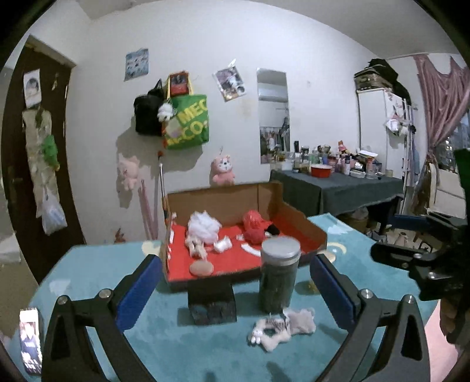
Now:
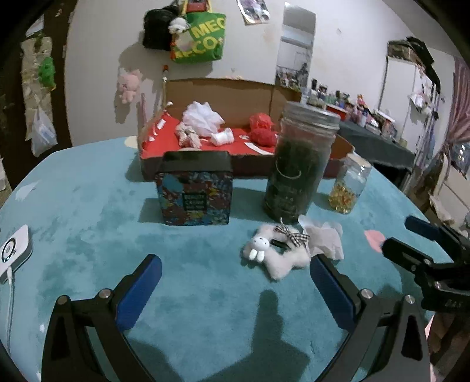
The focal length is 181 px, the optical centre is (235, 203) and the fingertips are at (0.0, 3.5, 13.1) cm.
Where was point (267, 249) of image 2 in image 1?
[261, 336]
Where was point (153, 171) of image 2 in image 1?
[178, 287]
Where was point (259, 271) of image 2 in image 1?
[259, 348]
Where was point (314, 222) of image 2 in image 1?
[294, 310]
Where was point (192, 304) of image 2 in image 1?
[221, 370]
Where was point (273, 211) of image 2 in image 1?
[264, 308]
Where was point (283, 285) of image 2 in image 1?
[274, 353]
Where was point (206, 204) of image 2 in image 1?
[221, 315]
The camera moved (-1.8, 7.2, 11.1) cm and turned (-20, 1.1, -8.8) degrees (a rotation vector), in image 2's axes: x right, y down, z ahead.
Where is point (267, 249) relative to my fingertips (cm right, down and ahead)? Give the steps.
Match in image 1: (261, 336)
Lens distortion: large, but it mostly cancels out here
Corrected for the turn = (261, 336) rotated by (20, -1.1, 8.8) degrees = (241, 258)
Parallax in x = 241 - 267 = -26 px
Pixels from centre = 241 - 235 = 6 px
Depth = (focal length · move right - pixels from centre · move ahead) / parallax = (181 · (-1.8) - 6 · 11.1) / (-26) = (-325.8 - 66.6) / (-26) = -392.4 / (-26) = 15.1 cm
Right of the camera = (x - centre x) · depth / focal length = (267 - 235) · 15.1 / 181 = 2.7 cm
Down from the camera = (y - centre y) · depth / focal length = (249 - 203) · 15.1 / 181 = 3.8 cm
Offset = (right, down, depth) - fingertips = (2.7, 3.8, 15.1) - (0.0, 3.5, 13.1) = (2.7, 0.3, 2.0) cm
Between the fingers? no
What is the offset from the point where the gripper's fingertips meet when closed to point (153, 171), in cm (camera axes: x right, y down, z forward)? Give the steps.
Match in image 1: (178, 287)
Lens distortion: too large to triangulate
Estimated depth ≈ 22.8 cm
Right of the camera ≈ -11.3 cm
Down from the camera ≈ -4.4 cm
Offset = (right, down, depth) - fingertips = (-11.3, -4.4, 22.8) - (0.0, 3.5, 13.1) = (-11.3, -7.9, 9.7) cm
Between the fingers? no
